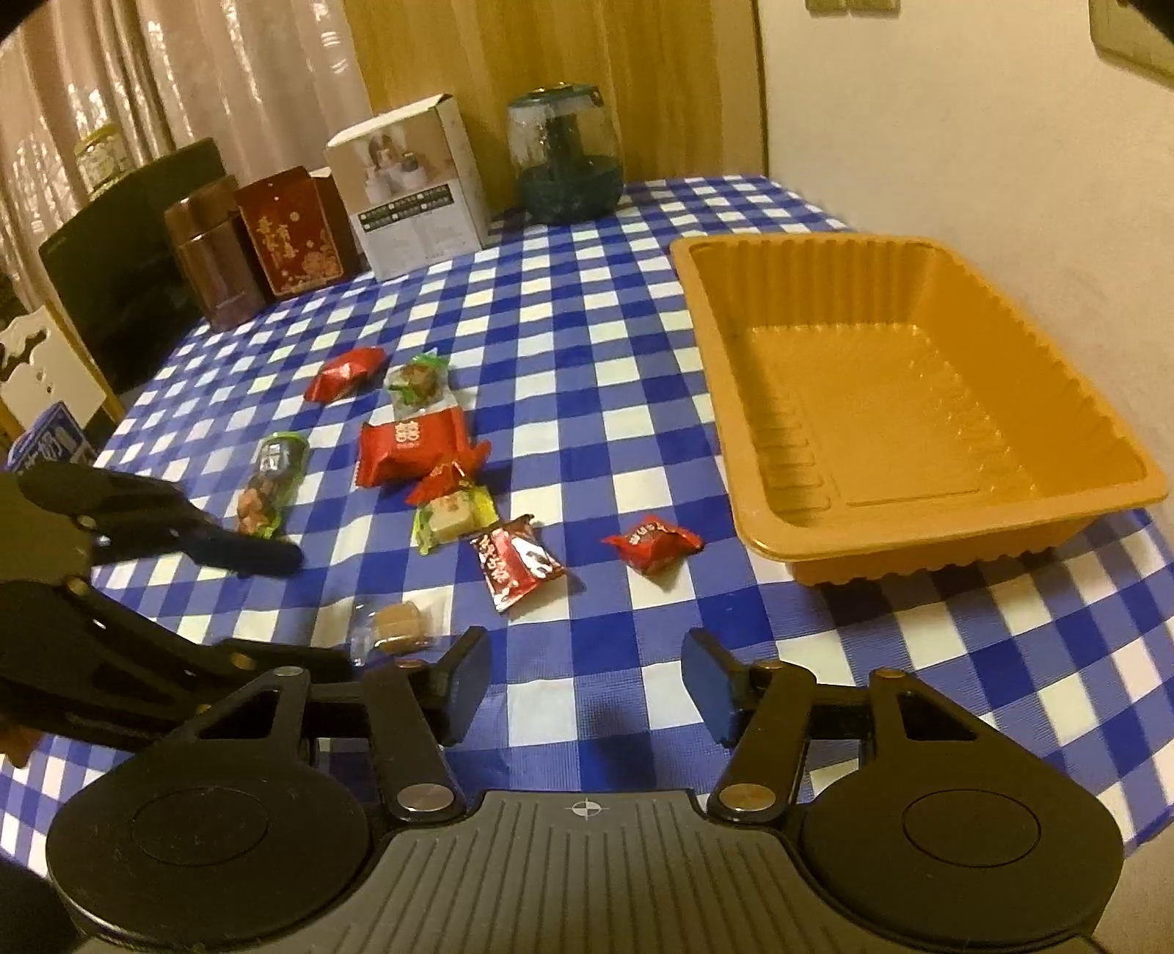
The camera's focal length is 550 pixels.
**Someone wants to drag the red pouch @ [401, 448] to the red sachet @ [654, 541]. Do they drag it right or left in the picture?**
right

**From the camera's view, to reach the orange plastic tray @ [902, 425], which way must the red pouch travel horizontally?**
right

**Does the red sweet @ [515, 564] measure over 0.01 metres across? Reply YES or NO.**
YES

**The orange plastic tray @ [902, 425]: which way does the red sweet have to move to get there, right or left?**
right

